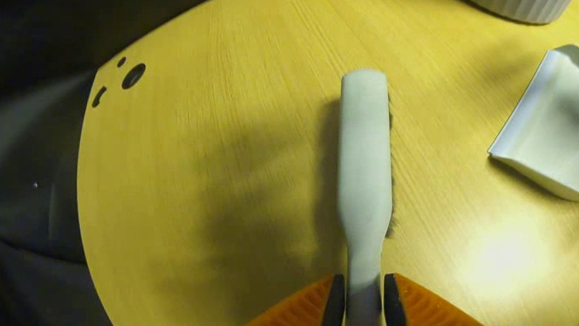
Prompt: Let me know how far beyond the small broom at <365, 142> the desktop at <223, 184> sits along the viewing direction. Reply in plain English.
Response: The desktop at <223, 184> sits 85 mm further back.

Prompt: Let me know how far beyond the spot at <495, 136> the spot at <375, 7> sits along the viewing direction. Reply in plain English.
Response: The spot at <375, 7> sits 78 mm further back.

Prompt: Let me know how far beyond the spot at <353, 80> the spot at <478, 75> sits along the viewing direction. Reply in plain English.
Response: The spot at <478, 75> sits 40 mm further back.

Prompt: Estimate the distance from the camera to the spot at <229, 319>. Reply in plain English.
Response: It's 189 mm away.

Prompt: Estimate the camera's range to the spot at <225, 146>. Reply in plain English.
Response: Its depth is about 239 mm.

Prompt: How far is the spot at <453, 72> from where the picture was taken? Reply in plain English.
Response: It's roughly 205 mm from the lens.

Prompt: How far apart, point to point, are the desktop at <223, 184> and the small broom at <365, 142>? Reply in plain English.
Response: Estimated: 133 mm.

